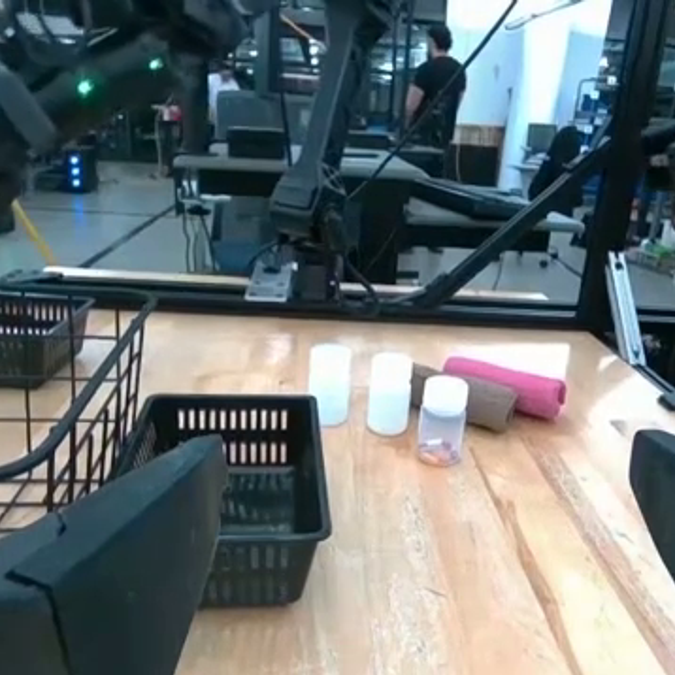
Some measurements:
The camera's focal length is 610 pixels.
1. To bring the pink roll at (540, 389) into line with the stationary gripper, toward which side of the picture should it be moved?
left
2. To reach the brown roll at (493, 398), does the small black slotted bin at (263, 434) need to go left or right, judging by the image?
right
